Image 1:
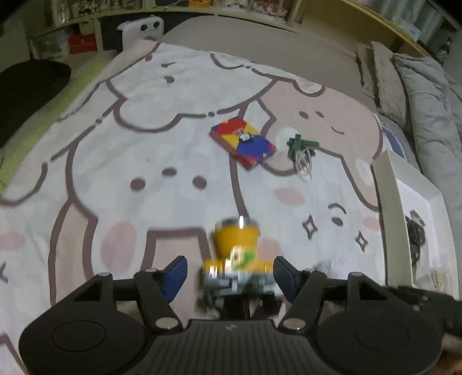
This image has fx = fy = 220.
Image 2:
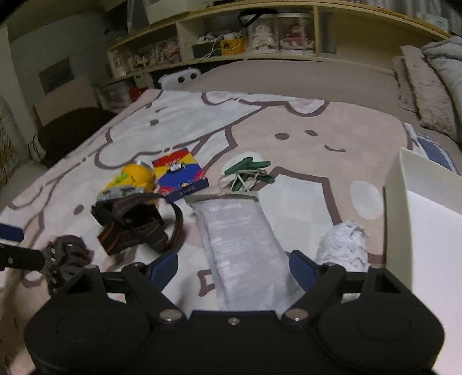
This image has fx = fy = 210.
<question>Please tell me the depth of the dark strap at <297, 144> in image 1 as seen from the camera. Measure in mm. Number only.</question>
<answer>332</answer>
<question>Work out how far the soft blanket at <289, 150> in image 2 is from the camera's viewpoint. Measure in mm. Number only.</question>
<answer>306</answer>
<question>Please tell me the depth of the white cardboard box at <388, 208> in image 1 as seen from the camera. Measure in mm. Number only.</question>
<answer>302</answer>
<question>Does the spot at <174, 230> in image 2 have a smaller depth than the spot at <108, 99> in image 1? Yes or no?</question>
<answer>Yes.</answer>
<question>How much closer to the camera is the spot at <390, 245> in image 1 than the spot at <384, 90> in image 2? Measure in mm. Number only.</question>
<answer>246</answer>
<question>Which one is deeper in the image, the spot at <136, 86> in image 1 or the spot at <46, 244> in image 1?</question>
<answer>spot at <136, 86> in image 1</answer>
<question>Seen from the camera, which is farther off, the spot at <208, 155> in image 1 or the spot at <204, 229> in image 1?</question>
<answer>spot at <208, 155> in image 1</answer>
